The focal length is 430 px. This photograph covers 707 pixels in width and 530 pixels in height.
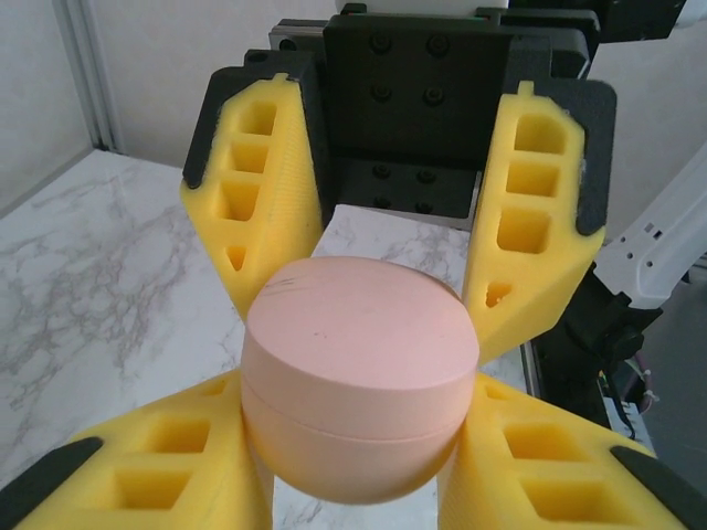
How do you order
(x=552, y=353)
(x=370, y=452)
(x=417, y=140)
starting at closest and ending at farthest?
(x=370, y=452), (x=417, y=140), (x=552, y=353)

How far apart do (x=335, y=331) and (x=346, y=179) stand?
9.7cm

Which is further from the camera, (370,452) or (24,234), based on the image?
(24,234)

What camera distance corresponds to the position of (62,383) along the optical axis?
422mm

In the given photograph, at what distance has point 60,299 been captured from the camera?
495 millimetres

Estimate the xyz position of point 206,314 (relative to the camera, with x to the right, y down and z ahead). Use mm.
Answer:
(-171, 58, 512)

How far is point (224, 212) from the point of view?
108mm

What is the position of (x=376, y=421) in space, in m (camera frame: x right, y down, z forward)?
(0.004, 0.022, 0.060)

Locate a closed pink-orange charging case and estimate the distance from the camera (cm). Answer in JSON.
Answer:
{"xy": [359, 375], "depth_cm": 6.0}

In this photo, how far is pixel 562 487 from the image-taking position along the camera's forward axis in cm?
5.4

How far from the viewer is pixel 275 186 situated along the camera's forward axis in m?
0.104

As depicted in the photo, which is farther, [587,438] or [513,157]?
[513,157]

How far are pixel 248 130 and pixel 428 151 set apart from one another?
0.061 metres

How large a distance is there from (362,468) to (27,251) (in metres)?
0.633

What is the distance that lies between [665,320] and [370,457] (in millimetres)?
736

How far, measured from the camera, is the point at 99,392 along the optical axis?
42.0 centimetres

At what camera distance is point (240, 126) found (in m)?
0.112

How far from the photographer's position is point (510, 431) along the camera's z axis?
0.067 meters
